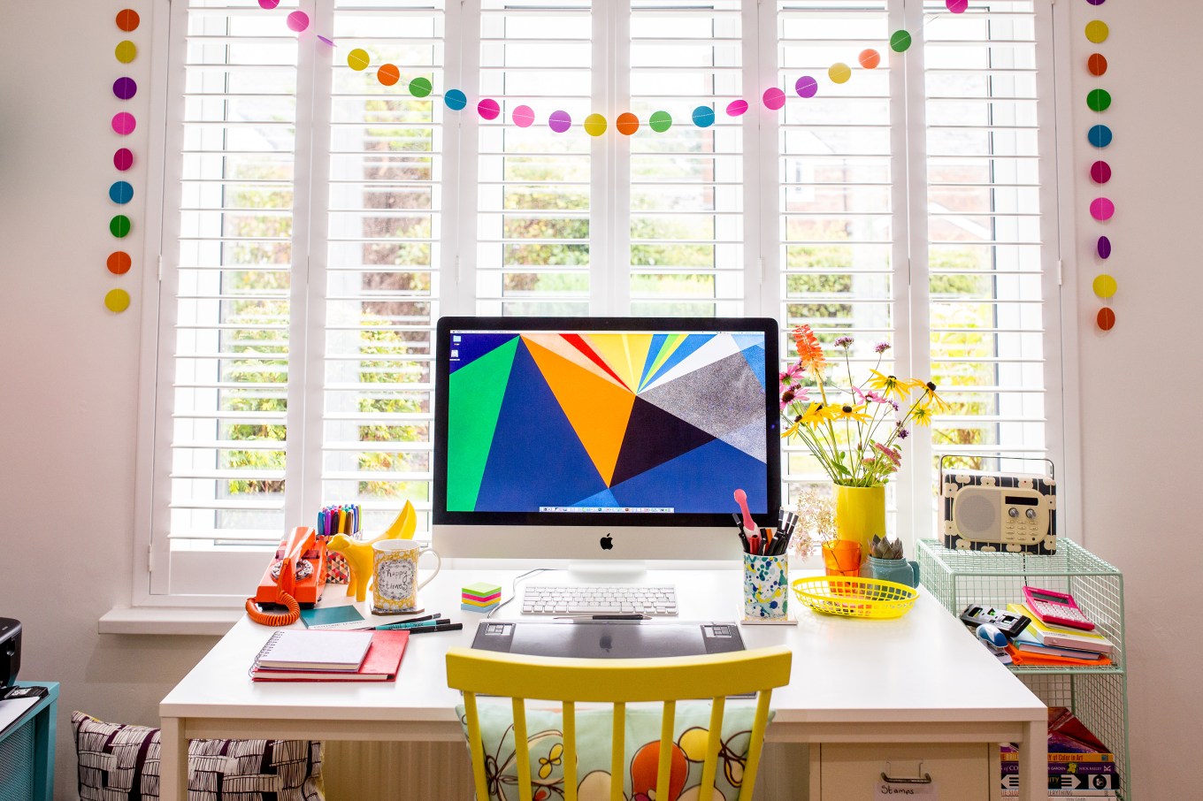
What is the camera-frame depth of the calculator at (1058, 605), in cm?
146.1
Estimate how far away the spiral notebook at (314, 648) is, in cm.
111.8
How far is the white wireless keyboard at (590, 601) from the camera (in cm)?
135.4
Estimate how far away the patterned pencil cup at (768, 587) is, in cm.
129.9
